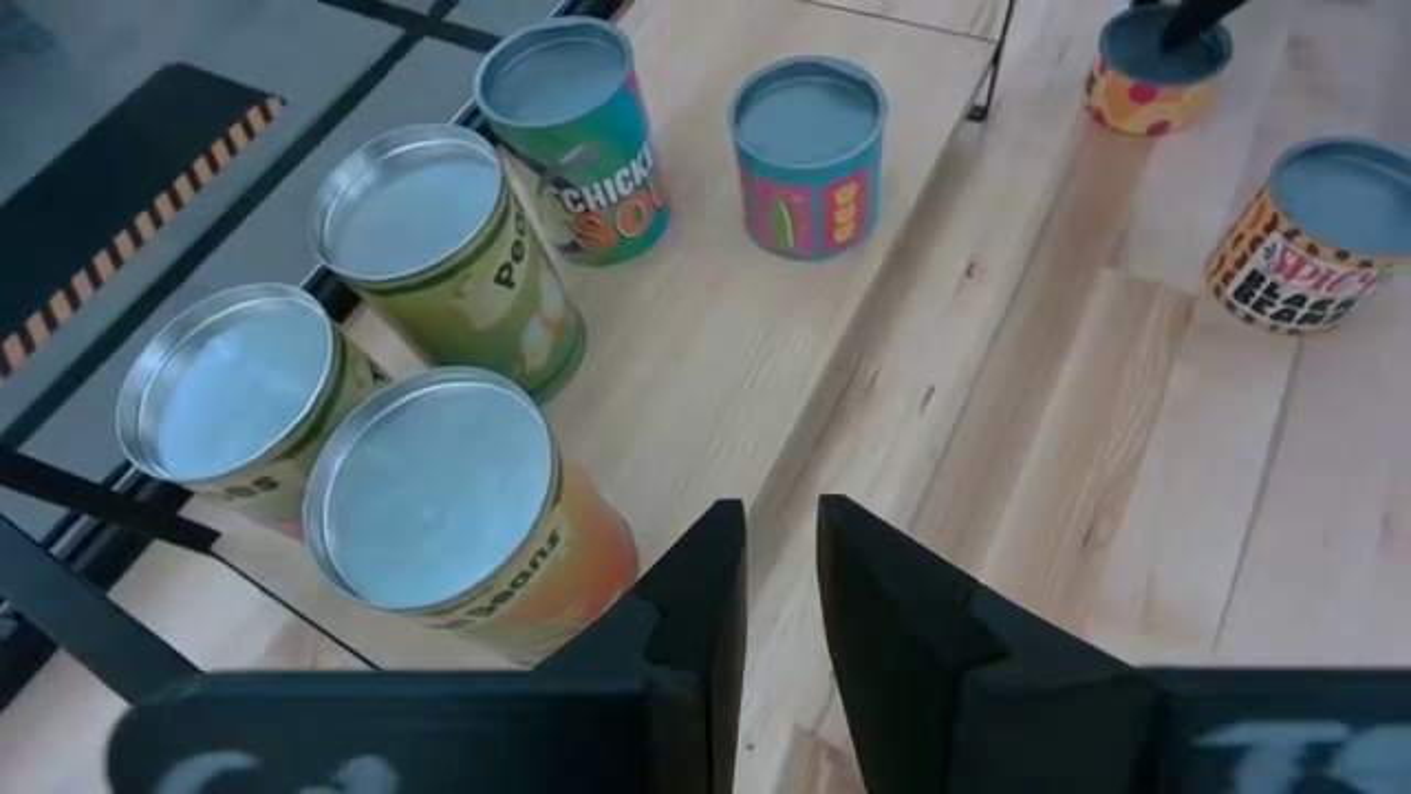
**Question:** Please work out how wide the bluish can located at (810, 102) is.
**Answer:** roughly 0.058 metres

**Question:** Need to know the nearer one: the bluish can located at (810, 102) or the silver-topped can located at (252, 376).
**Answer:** That's the silver-topped can.

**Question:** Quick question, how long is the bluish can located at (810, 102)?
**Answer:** 0.084 metres or so.

